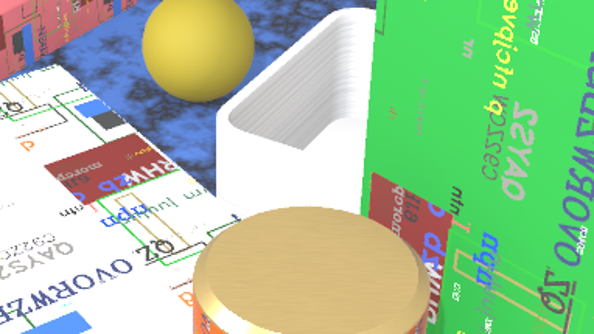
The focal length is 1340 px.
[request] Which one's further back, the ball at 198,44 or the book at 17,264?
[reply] the ball
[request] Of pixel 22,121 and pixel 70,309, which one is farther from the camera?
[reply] pixel 22,121
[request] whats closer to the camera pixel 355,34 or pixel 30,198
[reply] pixel 30,198
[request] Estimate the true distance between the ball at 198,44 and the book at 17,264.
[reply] 18.1 centimeters
